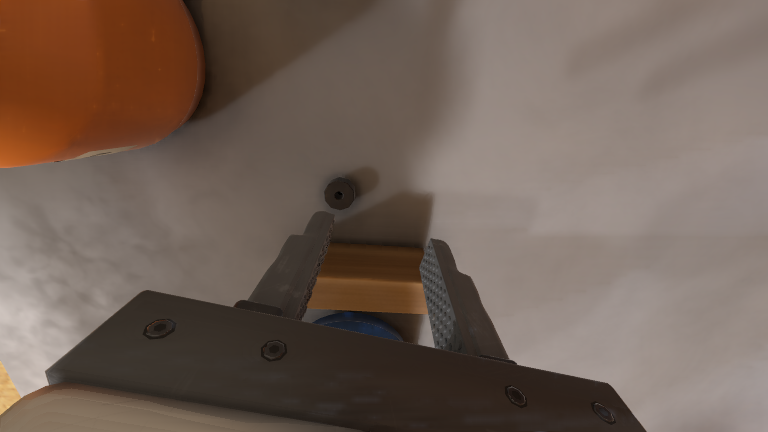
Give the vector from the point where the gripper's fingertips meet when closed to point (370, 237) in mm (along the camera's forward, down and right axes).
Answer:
(112, 6, -10)

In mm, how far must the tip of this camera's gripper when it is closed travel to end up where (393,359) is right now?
94

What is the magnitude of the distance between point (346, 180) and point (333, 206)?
0.080 feet

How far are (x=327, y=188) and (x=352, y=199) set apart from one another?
2.2 centimetres

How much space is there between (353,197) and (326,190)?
2.3 centimetres

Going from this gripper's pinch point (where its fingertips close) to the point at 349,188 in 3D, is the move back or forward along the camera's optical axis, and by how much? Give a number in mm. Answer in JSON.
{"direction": "forward", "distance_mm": 81}

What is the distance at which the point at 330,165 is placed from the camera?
24.0 cm

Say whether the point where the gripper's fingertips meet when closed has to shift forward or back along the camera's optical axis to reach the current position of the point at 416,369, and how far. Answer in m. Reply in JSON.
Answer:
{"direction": "back", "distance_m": 0.093}

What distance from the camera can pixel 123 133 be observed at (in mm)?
165

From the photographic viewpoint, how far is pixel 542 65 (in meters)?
0.218

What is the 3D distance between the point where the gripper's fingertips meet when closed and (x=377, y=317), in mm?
171

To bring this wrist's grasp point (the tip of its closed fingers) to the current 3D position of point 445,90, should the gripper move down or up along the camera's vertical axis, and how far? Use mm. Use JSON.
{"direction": "up", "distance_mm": 113}

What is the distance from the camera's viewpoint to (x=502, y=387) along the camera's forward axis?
0.060m

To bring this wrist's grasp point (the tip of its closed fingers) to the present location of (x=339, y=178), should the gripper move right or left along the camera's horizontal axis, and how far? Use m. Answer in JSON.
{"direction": "left", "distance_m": 0.035}

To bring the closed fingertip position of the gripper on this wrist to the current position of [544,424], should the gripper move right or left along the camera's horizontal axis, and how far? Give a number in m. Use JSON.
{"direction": "right", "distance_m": 0.034}

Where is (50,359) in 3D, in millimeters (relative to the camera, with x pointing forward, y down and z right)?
(302, 153, -356)

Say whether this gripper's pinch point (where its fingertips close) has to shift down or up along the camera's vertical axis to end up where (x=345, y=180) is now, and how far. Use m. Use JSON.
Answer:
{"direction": "up", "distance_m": 0.044}

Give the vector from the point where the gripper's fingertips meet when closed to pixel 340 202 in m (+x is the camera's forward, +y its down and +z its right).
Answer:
(0.085, -0.025, -0.034)

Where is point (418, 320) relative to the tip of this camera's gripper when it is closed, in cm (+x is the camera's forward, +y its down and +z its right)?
(14.6, 9.6, 3.9)

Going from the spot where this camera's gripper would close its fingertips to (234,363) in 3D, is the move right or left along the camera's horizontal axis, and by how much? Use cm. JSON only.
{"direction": "left", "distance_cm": 2.4}
